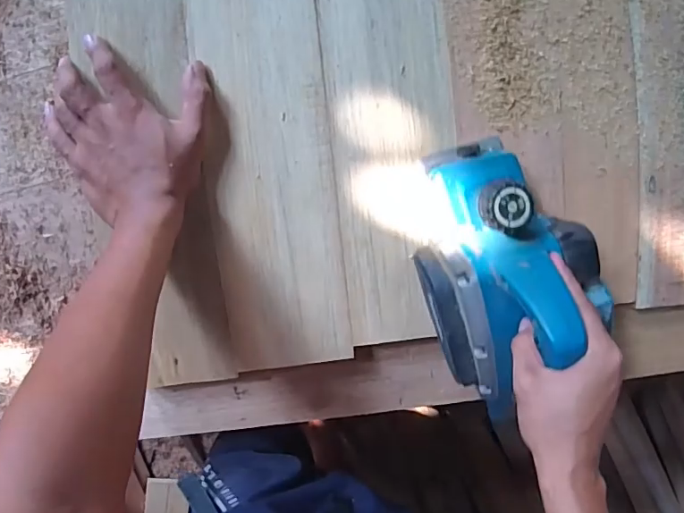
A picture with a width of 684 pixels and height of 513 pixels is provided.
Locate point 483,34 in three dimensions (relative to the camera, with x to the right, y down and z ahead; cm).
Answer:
(12.5, -20.8, 46.7)

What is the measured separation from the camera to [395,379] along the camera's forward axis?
0.555 metres

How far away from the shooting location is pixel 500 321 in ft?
1.431

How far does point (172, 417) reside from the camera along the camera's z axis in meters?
0.541

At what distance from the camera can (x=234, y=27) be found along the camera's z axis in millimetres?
448

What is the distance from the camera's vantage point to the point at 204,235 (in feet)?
1.574

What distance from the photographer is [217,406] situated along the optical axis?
54.1 centimetres

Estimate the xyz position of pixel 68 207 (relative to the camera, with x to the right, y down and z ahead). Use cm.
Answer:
(-26.0, -5.7, 48.5)

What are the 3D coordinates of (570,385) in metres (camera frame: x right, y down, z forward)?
(0.163, 0.086, 0.360)

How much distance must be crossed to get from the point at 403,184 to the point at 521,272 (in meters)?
0.139

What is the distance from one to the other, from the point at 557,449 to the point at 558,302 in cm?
10.7

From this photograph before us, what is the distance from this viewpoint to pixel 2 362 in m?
0.505

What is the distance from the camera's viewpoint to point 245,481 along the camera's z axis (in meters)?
0.563

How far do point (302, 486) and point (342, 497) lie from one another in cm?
5.2

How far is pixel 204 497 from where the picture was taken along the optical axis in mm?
542

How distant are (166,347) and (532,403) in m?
0.326
